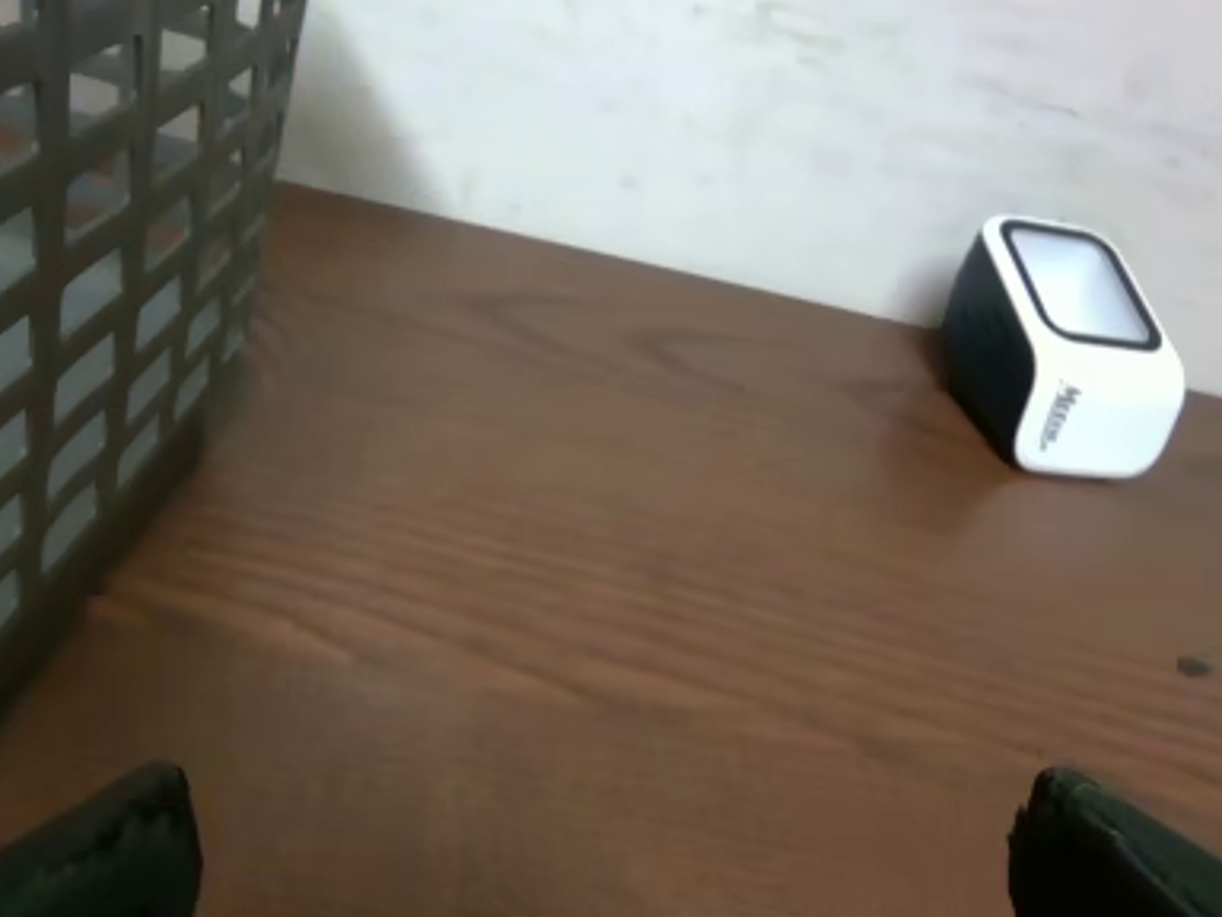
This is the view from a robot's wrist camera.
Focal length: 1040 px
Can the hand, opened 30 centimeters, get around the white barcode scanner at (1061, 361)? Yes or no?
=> yes
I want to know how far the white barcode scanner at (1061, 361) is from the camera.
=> 47.9 centimeters
